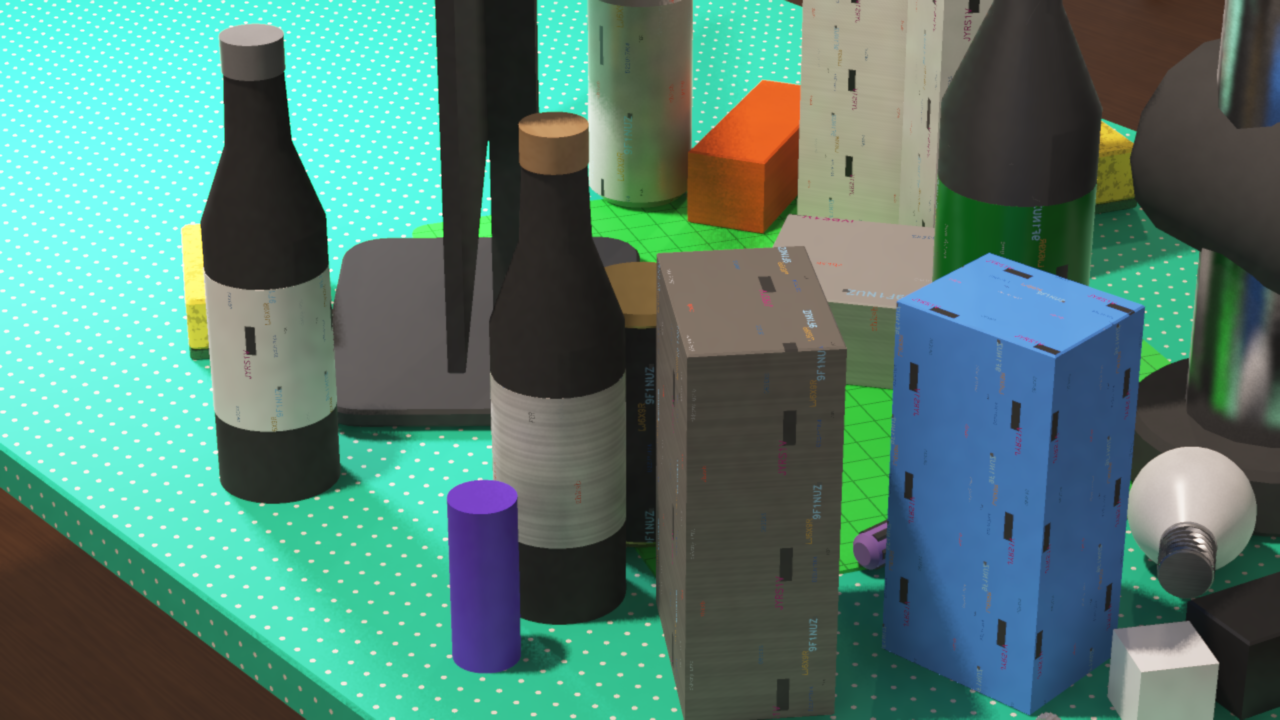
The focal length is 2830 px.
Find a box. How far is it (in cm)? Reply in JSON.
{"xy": [1009, 478], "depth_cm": 117.4}
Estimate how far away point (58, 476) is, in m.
1.41
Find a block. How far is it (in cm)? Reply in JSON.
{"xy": [1162, 673], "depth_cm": 118.3}
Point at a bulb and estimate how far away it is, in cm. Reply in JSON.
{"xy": [1191, 516], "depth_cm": 127.9}
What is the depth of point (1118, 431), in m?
1.19
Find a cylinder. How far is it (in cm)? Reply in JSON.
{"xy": [484, 576], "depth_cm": 122.1}
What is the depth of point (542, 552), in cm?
126.3
